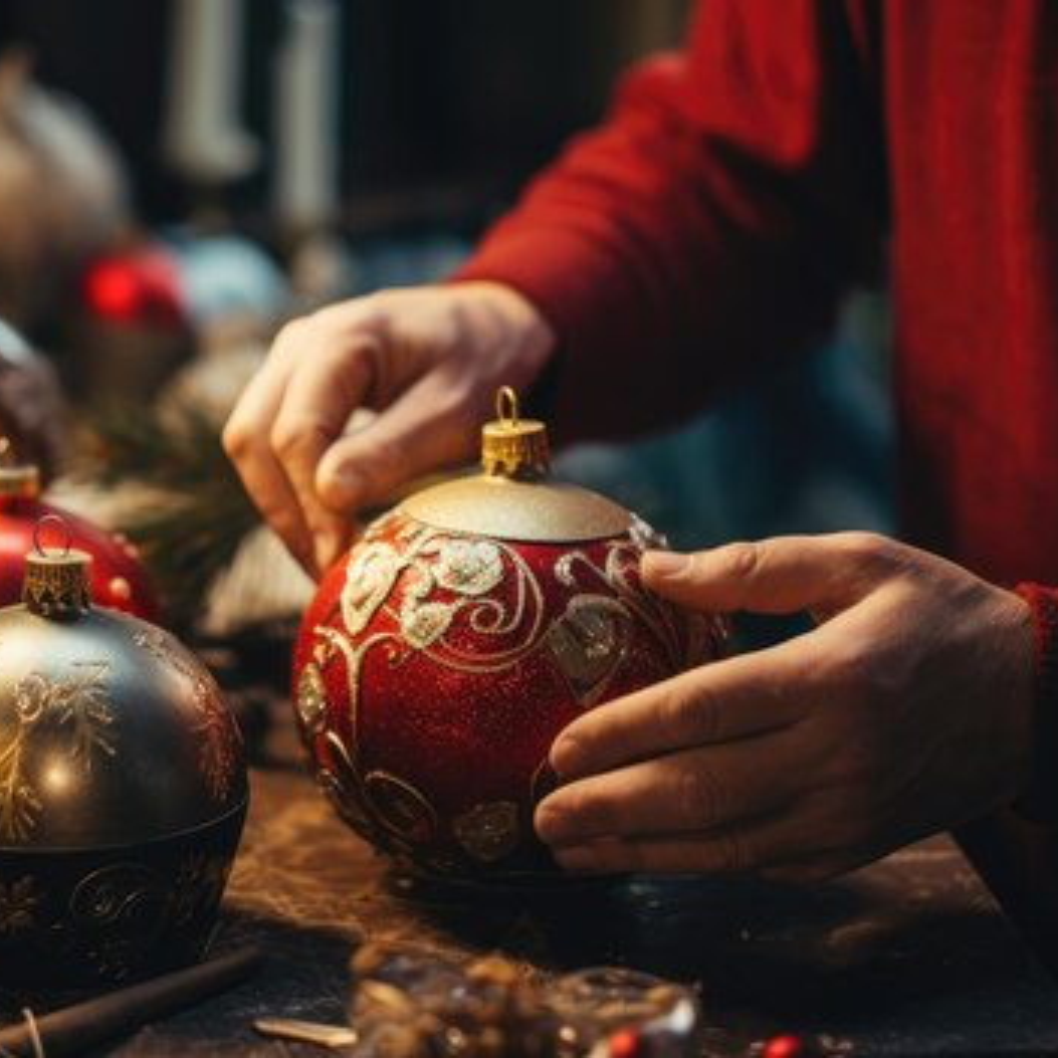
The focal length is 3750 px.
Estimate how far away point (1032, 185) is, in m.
1.532
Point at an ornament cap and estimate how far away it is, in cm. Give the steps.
Location: (516, 489)
Edge pixels: (411, 495), (628, 513)
Apparent size = √((628 - 411)² + (513 - 495)²) = 218 px
Actual size ≈ 7.5 cm
Distance = focal length · actual size / apparent size = 3750 · 7.5 / 218 = 129.0 cm
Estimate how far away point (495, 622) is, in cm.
125.4
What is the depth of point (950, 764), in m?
1.269
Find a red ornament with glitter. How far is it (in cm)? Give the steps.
Location: (477, 655)
Edge pixels: (375, 842), (574, 486)
Apparent size = √((574 - 375)² + (842 - 486)²) = 408 px
Actual size ≈ 13.8 cm
Distance = focal length · actual size / apparent size = 3750 · 13.8 / 408 = 126.8 cm
